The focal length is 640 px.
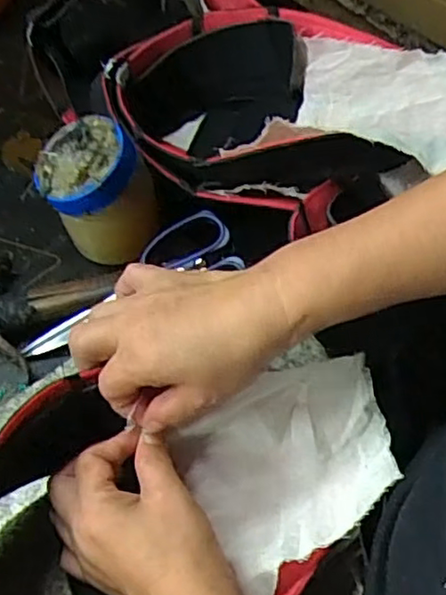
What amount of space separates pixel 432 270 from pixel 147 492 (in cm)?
19.3

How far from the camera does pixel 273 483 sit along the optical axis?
0.402m

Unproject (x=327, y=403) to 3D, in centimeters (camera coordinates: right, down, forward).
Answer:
(6.7, 6.8, 40.5)

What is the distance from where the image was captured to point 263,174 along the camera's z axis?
1.628 ft

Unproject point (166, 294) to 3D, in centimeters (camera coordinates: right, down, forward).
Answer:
(-3.1, -0.1, 36.0)

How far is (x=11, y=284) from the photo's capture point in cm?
51.8

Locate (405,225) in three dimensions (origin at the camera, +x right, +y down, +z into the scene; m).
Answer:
(0.089, -0.035, 0.312)

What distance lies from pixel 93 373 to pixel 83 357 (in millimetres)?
13

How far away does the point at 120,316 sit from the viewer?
1.205 feet

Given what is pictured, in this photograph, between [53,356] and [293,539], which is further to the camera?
[53,356]

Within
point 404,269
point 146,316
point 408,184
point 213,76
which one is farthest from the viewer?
point 213,76

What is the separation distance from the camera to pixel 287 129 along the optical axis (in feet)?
1.476

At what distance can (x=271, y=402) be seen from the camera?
0.396 m

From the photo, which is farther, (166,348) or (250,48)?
(250,48)

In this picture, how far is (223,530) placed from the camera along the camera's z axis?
381 mm

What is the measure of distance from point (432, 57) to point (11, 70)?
45.4 cm

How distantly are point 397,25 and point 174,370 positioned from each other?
1034 mm

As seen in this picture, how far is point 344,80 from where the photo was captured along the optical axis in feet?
1.692

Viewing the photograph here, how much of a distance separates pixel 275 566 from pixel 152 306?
0.512 ft

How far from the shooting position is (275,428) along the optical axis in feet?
1.336

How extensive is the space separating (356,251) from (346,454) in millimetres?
145

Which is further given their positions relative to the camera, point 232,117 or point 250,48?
point 232,117

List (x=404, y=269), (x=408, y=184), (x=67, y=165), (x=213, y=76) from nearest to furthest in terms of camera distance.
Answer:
(x=404, y=269), (x=67, y=165), (x=408, y=184), (x=213, y=76)
